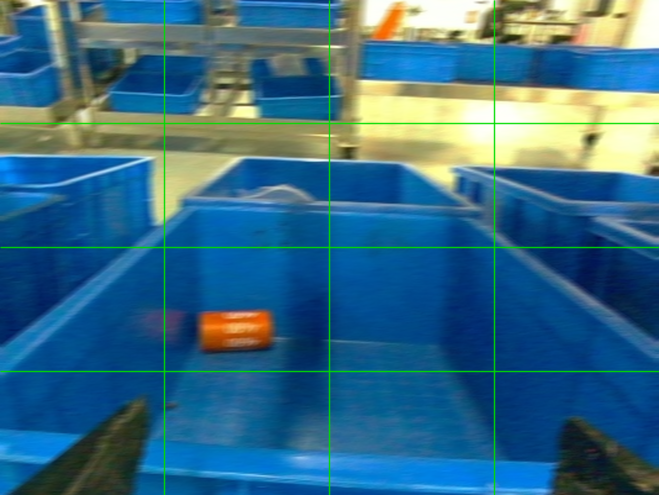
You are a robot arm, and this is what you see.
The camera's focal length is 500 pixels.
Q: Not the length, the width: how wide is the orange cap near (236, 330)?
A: 4.4 cm
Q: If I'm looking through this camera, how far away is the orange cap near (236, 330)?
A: 55.1 cm
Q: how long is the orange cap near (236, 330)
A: 7.9 cm
